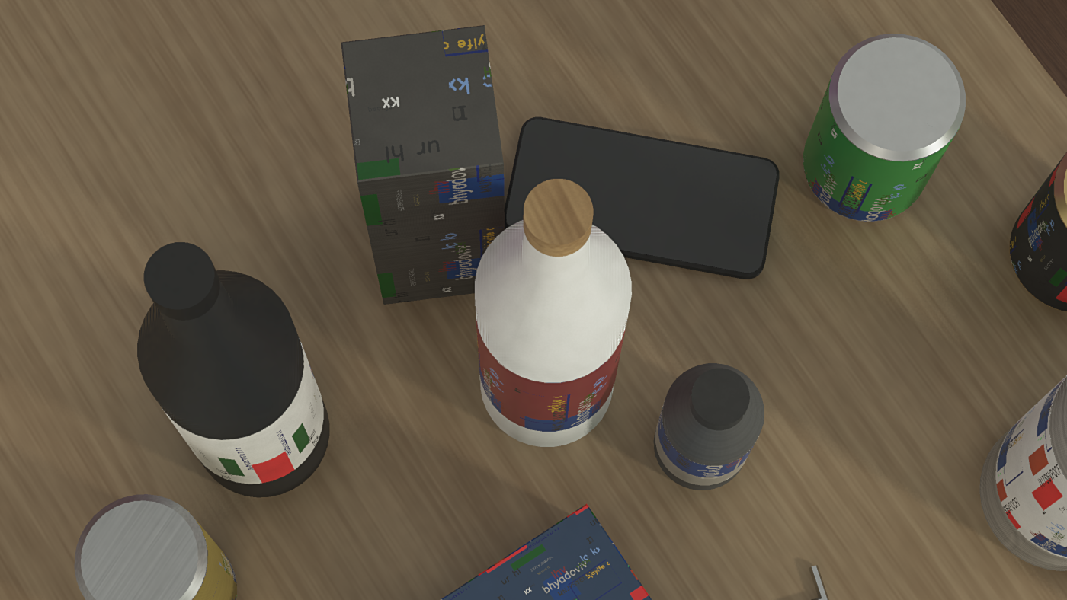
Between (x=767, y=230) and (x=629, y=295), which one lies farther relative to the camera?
(x=767, y=230)

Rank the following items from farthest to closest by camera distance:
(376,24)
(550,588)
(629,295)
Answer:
(376,24), (550,588), (629,295)

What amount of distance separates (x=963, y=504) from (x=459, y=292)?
30.9cm

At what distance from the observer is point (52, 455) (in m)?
1.145

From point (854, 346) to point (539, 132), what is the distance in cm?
22.1

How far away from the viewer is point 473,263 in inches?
44.05

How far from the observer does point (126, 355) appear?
1161 mm

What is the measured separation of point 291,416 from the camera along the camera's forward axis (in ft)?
3.334

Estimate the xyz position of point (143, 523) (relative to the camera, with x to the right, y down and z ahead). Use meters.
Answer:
(-0.194, 0.111, 1.011)

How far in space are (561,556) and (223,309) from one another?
271mm

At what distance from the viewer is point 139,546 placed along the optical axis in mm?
1008

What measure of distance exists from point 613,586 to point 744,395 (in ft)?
0.413

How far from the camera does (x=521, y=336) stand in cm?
95.9

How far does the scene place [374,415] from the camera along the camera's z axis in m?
1.153

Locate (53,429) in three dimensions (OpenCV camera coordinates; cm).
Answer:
(-27.1, 7.3, 114.9)

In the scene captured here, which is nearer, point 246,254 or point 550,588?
point 550,588

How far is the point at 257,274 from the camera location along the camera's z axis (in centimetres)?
117.6
